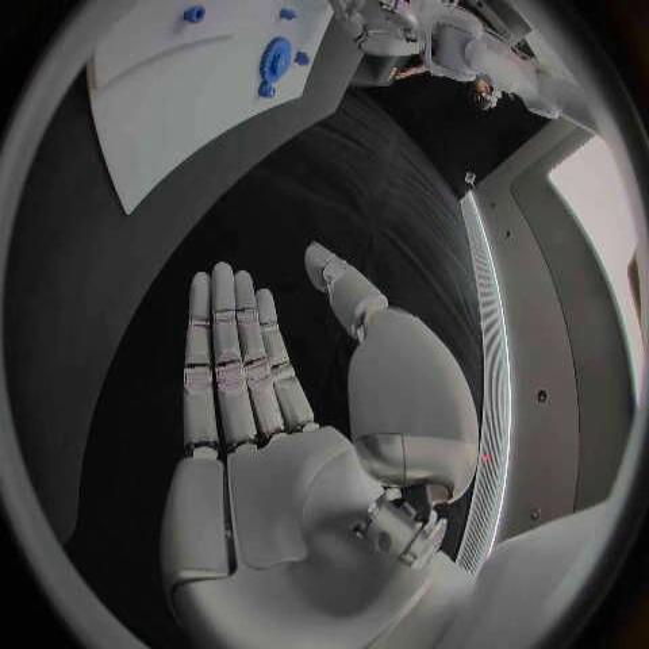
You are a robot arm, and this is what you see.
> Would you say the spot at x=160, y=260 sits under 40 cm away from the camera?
yes
